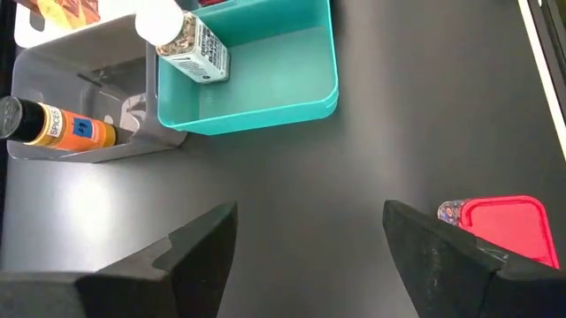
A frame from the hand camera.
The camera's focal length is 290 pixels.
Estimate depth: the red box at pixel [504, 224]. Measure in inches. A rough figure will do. 7 in
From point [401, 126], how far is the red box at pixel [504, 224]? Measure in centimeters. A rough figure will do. 13 cm
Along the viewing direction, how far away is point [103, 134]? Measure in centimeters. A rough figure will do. 37 cm
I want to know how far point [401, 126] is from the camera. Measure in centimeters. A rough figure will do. 29 cm
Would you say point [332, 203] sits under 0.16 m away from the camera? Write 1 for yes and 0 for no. 0
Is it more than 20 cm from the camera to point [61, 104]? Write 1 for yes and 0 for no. 1
